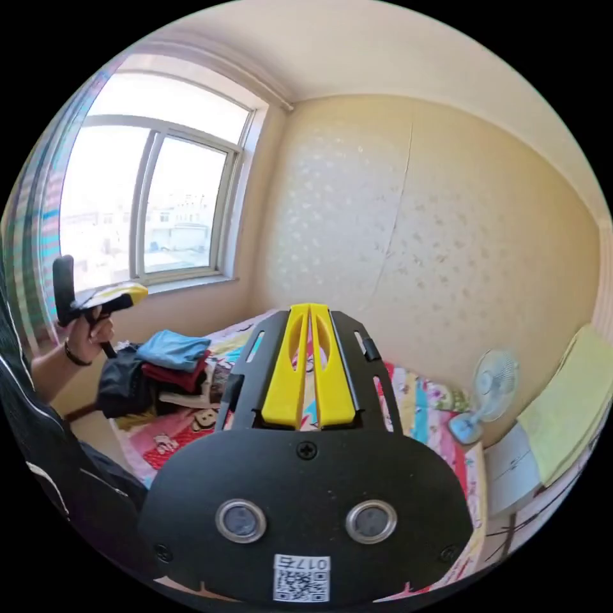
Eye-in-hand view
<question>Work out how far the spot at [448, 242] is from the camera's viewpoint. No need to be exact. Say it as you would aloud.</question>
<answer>ninety-one centimetres</answer>
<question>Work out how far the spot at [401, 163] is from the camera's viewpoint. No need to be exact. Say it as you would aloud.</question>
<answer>ninety-one centimetres</answer>
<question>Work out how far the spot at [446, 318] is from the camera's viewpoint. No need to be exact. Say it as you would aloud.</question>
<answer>one hundred three centimetres</answer>
